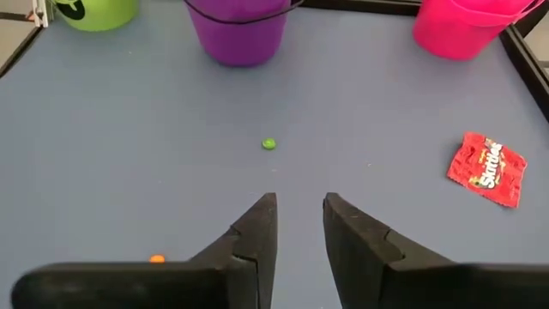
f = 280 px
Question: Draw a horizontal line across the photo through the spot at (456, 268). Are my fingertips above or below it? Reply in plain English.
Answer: In the photo, the fingertips are above the spot at (456, 268).

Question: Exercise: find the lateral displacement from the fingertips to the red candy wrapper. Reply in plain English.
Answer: Approximately 23.4 cm to the right.

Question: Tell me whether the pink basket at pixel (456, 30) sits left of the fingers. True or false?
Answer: False

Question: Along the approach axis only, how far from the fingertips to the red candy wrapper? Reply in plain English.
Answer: 19.5 cm in the pointing direction.

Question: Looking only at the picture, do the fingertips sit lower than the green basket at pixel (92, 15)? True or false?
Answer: True.

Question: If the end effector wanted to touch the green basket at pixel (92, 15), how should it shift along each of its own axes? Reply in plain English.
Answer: 27.1 cm to the left, 10.4 cm up and 33.7 cm forward to get there.

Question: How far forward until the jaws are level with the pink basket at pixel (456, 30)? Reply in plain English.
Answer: 33.0 cm in the pointing direction.

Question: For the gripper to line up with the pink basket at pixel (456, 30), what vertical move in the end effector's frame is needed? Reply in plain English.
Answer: A correction of 8.5 cm up.

